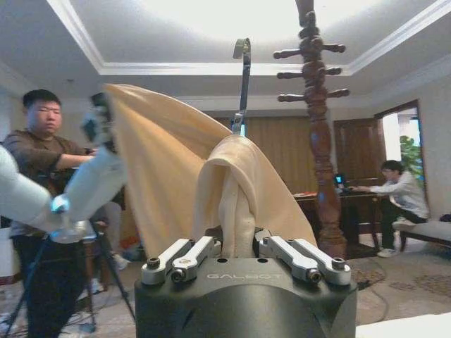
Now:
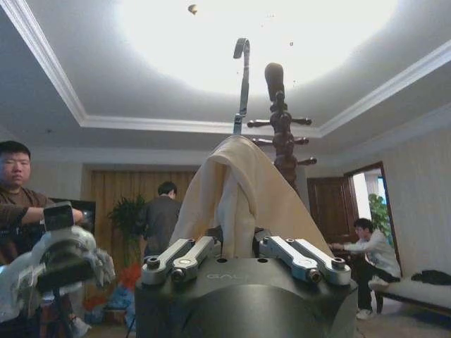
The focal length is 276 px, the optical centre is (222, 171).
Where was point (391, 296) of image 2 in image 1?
[416, 236]
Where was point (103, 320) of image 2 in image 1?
[139, 256]
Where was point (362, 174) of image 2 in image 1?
[394, 115]
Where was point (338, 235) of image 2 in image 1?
[364, 178]
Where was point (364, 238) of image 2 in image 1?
[392, 180]
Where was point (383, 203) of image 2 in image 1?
[415, 145]
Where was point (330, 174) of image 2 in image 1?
[359, 115]
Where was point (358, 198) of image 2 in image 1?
[387, 140]
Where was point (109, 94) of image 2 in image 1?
[125, 36]
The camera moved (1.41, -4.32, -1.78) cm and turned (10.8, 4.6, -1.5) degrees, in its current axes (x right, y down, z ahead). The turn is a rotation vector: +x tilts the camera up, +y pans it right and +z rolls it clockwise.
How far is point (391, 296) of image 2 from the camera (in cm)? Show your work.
In image 1: (416, 236)
Lens distortion: small
Without the rotation = (416, 236) rotated by (-10.8, -4.6, 1.5) degrees = (393, 294)
Parallax in x = 393 - 391 = 2 px, too small to triangulate
Depth by eye ≈ 331.7 cm
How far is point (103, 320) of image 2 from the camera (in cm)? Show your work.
In image 1: (139, 256)
Lens distortion: small
Without the rotation = (139, 256) rotated by (-10.8, -4.6, 1.5) degrees = (103, 318)
Parallax in y = 318 - 320 = -2 px, too small to triangulate
Depth by eye ≈ 347.0 cm
